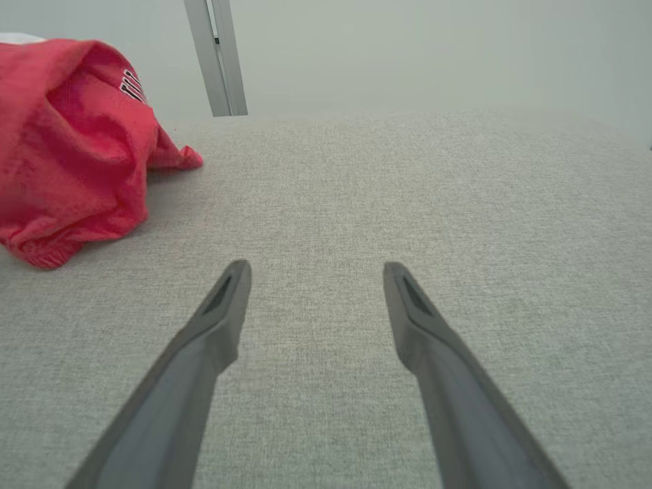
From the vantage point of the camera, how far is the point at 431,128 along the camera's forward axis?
1.155ft

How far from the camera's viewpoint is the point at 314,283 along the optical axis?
19.4cm

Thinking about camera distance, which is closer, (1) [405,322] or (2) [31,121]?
(1) [405,322]

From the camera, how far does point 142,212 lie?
0.217 m

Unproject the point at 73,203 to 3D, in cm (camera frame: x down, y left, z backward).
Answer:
(-2.4, 14.9, -18.6)

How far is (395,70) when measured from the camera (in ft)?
2.125

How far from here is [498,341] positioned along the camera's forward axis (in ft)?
0.563

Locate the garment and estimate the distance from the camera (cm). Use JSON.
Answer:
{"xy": [41, 136], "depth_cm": 16.4}

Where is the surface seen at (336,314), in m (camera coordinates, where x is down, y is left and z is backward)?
(0.037, -0.006, -0.180)

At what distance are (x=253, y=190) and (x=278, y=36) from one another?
482 mm

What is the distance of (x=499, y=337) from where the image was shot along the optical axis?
17.3 cm

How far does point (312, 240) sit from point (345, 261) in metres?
0.027

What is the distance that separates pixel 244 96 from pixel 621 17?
2.362 feet

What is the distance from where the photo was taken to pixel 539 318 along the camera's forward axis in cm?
18.1

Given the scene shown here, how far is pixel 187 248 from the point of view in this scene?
0.214 meters

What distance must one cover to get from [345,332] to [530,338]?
9.2cm

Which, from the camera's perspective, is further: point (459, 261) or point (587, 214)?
point (587, 214)

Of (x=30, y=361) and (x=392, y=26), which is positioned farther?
(x=392, y=26)
